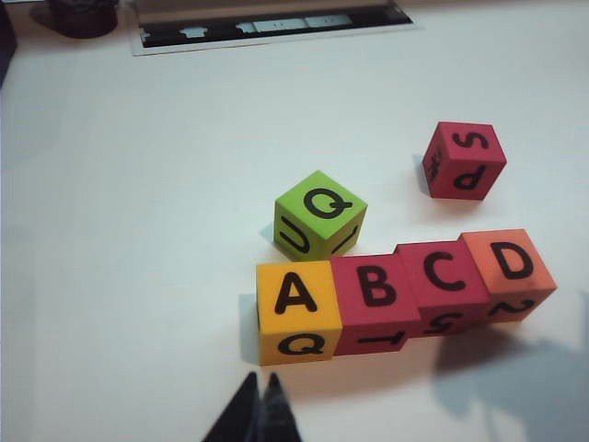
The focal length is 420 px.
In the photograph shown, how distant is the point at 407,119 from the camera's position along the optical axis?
18.35 inches

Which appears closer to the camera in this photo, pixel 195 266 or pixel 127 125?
pixel 195 266

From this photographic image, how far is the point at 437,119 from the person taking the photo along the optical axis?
1.543ft

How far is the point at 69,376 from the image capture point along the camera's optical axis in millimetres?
270

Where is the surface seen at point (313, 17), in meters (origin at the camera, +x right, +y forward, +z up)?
(0.015, 0.589, 0.287)

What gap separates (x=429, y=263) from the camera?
28.7cm

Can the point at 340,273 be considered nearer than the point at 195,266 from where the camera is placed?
Yes

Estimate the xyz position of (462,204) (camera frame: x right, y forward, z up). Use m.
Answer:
(0.150, 0.393, 0.016)

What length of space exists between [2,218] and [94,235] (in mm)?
78

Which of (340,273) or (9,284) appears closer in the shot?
(340,273)

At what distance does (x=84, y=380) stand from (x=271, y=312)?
130 millimetres

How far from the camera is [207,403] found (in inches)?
10.49

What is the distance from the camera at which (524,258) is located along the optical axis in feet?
0.970

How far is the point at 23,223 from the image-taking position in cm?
34.1

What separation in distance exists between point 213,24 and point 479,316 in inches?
19.05

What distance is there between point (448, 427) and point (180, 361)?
0.180 metres

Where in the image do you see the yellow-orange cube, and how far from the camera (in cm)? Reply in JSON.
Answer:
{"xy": [296, 312], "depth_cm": 25.6}

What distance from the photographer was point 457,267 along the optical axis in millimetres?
287
